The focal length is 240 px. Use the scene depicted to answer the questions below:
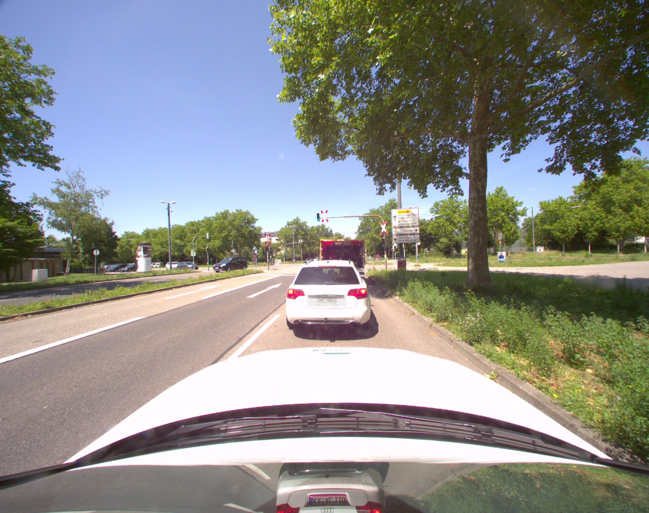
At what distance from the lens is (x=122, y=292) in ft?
33.6

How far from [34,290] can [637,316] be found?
77.0ft

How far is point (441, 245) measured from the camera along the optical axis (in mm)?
60012

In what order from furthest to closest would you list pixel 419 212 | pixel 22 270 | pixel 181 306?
pixel 22 270, pixel 419 212, pixel 181 306

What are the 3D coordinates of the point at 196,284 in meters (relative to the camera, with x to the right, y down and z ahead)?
(-8.02, 1.73, 14.72)

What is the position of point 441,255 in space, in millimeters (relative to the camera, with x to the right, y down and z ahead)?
(27283, 202, 58809)

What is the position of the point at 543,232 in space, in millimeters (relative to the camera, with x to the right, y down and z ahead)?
(44456, -4524, 50347)

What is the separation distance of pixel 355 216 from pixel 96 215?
32.3 meters

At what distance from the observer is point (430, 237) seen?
60972 millimetres

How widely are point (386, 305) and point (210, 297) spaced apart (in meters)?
6.70

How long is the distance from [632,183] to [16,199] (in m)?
71.3

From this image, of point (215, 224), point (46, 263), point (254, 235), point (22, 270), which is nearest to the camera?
point (22, 270)

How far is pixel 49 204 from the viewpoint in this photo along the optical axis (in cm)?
2916

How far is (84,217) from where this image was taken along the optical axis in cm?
2952

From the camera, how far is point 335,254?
15.2 meters

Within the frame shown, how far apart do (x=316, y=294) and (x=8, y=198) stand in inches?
731

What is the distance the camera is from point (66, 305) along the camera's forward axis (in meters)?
7.81

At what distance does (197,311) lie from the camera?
274 inches

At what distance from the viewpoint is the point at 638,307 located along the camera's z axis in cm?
443

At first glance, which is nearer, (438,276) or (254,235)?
(438,276)

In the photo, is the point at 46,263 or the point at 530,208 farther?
the point at 530,208

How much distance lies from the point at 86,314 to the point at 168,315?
257cm
